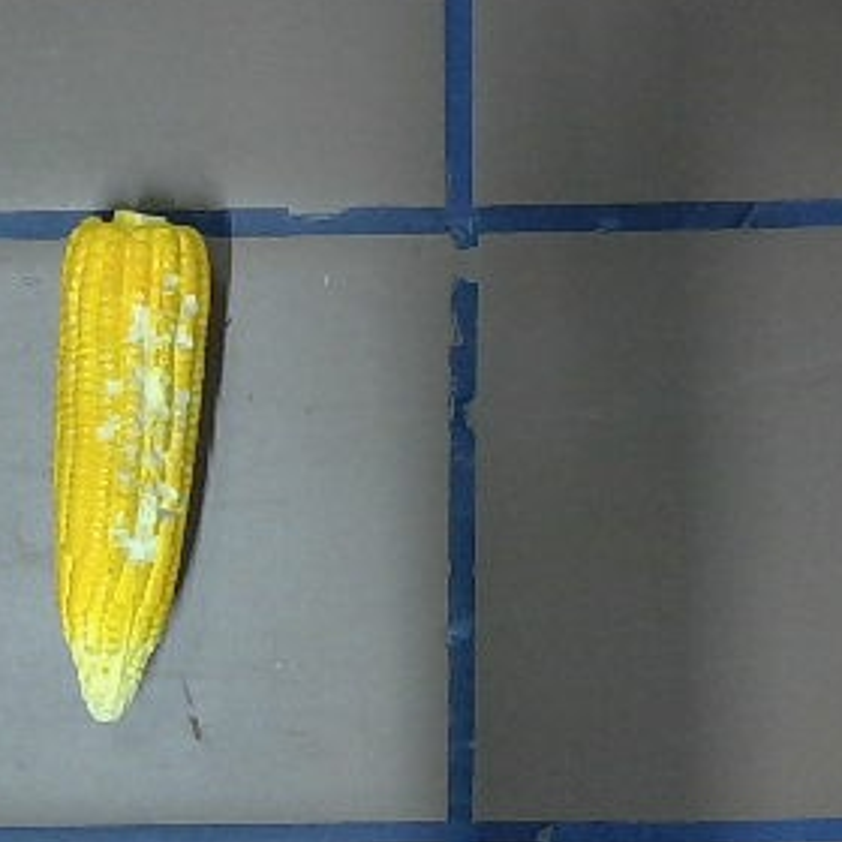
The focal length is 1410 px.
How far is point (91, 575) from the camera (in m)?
0.480
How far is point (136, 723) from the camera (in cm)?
53.7
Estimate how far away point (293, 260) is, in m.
0.504
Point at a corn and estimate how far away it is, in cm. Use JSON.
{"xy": [133, 452], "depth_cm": 47.3}
